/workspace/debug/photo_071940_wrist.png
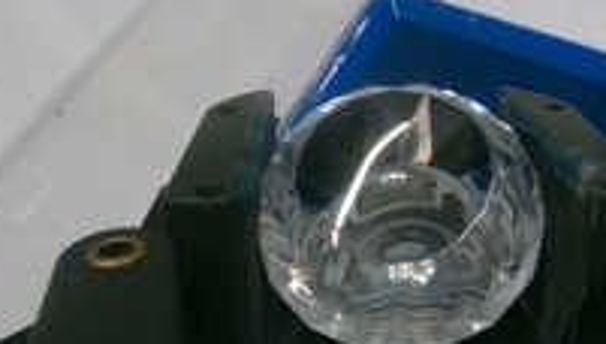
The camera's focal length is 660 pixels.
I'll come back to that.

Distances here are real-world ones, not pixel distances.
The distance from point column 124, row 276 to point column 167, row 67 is 131 mm.
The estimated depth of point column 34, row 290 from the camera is 164 mm.
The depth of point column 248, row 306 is 85 mm.
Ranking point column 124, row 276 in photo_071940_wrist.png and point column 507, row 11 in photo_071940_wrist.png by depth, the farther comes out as point column 507, row 11 in photo_071940_wrist.png.
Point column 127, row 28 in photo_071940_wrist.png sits 208 mm from the camera.
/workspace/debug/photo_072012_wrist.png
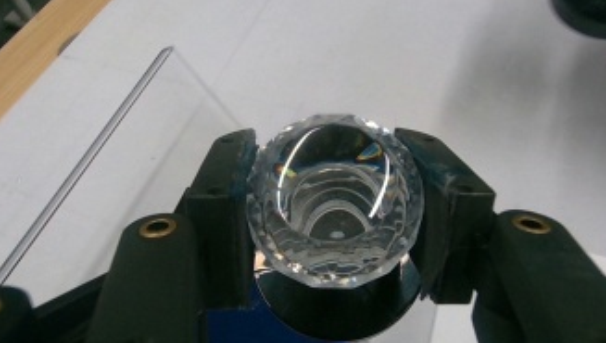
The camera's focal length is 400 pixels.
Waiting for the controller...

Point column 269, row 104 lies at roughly 287 mm from the camera.
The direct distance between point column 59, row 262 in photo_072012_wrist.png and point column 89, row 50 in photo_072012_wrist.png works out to 193 mm.
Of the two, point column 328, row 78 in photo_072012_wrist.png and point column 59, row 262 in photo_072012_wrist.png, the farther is point column 328, row 78 in photo_072012_wrist.png.
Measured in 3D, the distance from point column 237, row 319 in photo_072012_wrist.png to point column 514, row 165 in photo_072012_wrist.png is 180 mm.
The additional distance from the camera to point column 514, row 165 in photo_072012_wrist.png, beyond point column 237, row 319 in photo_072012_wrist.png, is 43 mm.
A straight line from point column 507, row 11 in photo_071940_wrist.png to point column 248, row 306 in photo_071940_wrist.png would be 143 mm long.
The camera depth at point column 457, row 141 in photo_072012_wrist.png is 252 mm.
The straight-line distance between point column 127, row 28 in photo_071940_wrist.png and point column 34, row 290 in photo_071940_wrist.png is 86 mm.
